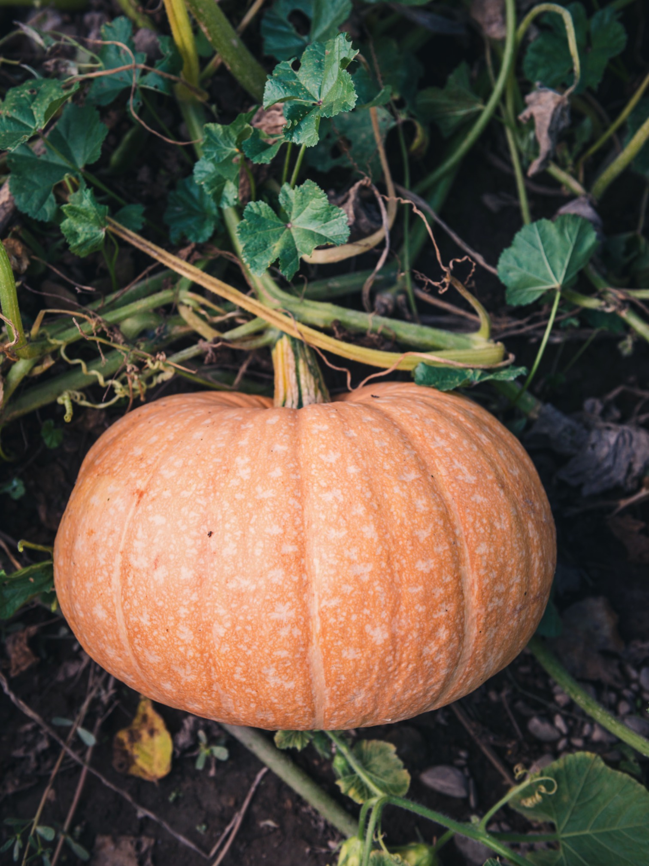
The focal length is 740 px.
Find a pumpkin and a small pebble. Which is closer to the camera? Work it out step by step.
Pumpkin: pixel (307, 556), depth ≈ 35.2 cm
Small pebble: pixel (446, 780), depth ≈ 48.9 cm
Depths: 35.2 < 48.9
Closer: pumpkin
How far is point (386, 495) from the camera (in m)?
0.36
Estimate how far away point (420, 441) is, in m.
0.38
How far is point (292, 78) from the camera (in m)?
0.36
